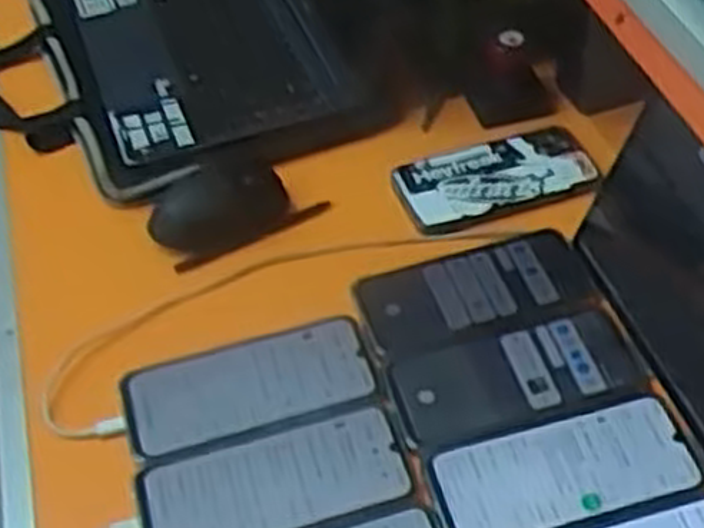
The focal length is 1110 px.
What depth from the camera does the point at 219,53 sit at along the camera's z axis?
107.7 centimetres

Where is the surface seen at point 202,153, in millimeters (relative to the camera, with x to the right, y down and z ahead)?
(-128, -94, 958)

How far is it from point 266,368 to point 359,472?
10.9 cm

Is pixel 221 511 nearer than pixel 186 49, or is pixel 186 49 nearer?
pixel 221 511

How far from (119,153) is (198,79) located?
0.109 m

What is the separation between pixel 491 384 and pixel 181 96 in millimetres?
419

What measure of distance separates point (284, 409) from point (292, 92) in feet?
1.158

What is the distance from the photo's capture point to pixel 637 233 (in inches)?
41.74

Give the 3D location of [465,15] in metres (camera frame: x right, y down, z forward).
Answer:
(0.104, -0.228, 1.006)

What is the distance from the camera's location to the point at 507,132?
961mm

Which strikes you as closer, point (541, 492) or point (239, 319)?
point (541, 492)

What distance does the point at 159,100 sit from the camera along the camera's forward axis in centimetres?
99.7

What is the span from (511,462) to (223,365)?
214 millimetres

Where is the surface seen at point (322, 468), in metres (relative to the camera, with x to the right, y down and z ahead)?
(-0.019, 0.133, 0.732)

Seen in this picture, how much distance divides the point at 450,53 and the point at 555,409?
423mm

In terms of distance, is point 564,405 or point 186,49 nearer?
point 564,405

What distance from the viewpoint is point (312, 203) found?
0.926 m

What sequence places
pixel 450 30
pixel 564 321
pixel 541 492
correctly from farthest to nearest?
pixel 450 30 → pixel 564 321 → pixel 541 492

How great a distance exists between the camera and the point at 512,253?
2.787ft

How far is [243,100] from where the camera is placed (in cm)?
100.0

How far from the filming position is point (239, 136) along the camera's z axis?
38.18 inches

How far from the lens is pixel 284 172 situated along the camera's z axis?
93.9 cm

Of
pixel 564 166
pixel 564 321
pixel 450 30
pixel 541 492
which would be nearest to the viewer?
pixel 541 492
